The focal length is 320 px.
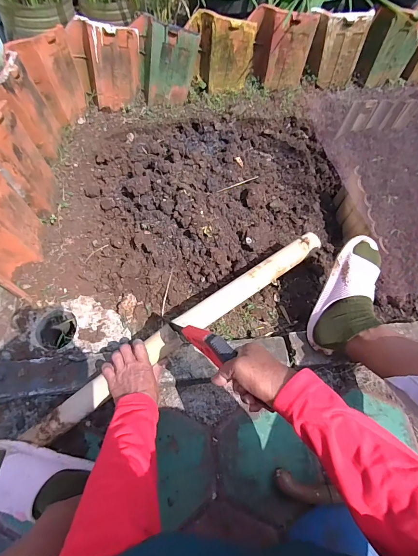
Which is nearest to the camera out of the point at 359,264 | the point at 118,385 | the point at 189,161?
the point at 118,385

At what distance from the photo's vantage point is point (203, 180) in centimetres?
87.6

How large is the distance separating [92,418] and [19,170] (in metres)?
0.598

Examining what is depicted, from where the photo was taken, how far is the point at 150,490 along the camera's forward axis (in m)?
0.410

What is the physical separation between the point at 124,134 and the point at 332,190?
0.687 metres

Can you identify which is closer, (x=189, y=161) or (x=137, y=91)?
(x=189, y=161)

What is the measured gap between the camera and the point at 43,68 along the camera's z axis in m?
0.878

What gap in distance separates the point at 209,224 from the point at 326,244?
32.5 cm

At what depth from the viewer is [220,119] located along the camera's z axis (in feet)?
3.483

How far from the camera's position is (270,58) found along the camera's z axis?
1040 mm

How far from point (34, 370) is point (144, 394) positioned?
0.259 metres

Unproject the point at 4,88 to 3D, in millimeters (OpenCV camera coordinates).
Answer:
(-481, -445, 744)

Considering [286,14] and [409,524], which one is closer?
[409,524]

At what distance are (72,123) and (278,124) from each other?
671mm

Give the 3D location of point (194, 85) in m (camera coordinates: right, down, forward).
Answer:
(-0.048, -0.650, 1.075)

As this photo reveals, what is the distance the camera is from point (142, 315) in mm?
746

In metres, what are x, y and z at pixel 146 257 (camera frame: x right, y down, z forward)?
(-0.160, -0.052, 0.805)

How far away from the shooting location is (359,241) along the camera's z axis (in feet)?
2.129

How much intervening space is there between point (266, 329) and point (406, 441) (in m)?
0.348

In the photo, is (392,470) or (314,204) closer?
(392,470)

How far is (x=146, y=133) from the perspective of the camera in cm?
105.2

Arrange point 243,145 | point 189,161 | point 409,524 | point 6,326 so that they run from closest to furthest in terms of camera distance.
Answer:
1. point 409,524
2. point 6,326
3. point 189,161
4. point 243,145

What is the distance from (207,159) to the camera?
93.9cm
